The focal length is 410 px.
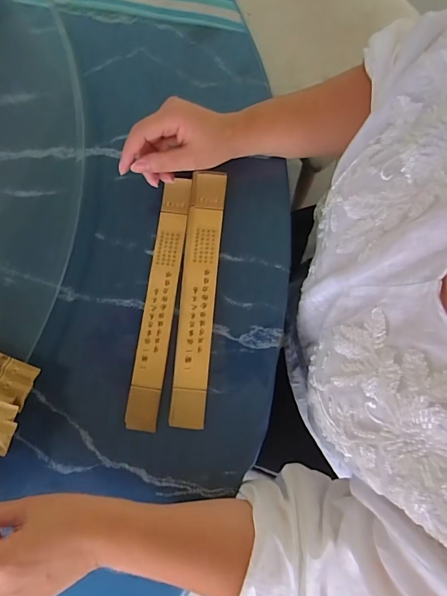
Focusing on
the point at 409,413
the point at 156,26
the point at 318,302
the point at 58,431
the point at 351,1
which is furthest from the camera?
the point at 351,1

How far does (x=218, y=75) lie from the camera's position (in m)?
0.483

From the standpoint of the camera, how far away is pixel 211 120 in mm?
400

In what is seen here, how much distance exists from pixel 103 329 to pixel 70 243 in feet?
0.366

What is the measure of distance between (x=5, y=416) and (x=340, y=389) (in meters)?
0.288

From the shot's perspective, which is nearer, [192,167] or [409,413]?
[409,413]

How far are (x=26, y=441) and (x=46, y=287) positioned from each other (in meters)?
0.160

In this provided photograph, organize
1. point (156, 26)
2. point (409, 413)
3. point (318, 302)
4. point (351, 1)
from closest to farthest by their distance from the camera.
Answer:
point (409, 413) < point (318, 302) < point (156, 26) < point (351, 1)

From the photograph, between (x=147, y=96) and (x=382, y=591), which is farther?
(x=147, y=96)

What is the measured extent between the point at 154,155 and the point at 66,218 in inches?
5.52

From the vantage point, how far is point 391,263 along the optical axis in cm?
28.5

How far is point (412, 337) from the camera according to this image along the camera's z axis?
0.267 metres

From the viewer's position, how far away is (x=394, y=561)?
0.267 meters

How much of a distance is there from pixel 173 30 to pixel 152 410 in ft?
1.466

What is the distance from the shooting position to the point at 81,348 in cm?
48.6

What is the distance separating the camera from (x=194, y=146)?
397 millimetres

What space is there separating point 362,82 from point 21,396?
18.02 inches

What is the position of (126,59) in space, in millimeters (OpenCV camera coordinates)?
(-117, -287, 494)

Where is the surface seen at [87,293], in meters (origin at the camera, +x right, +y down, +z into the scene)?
(-0.147, -0.005, 0.443)

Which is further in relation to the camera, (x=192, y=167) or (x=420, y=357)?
(x=192, y=167)

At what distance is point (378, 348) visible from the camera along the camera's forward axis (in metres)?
0.295

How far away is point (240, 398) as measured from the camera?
42.2 cm

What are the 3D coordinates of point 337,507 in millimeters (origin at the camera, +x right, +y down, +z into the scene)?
(97, 178, 348)
